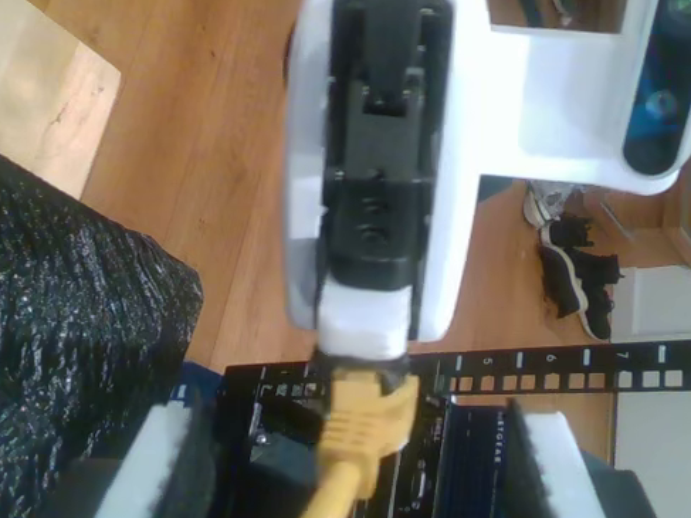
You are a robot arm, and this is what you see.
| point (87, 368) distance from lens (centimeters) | 55.9 |
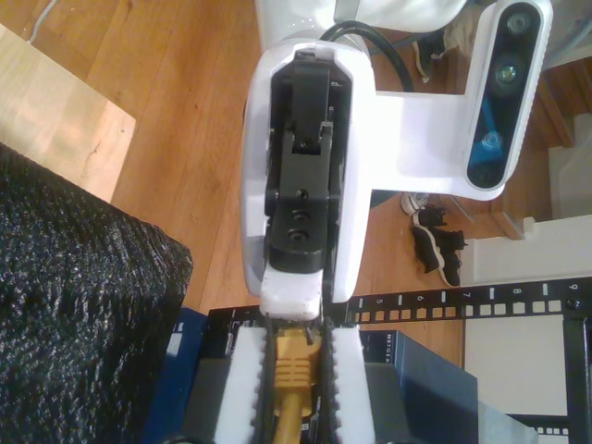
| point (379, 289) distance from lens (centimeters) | 316.2 |
